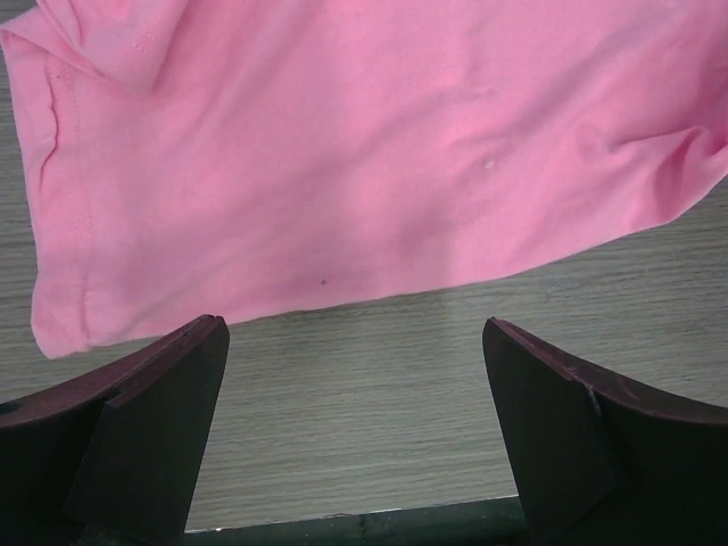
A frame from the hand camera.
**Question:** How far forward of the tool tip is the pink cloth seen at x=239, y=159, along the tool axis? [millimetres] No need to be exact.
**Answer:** 96

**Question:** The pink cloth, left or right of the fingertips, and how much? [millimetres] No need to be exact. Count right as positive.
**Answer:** -55

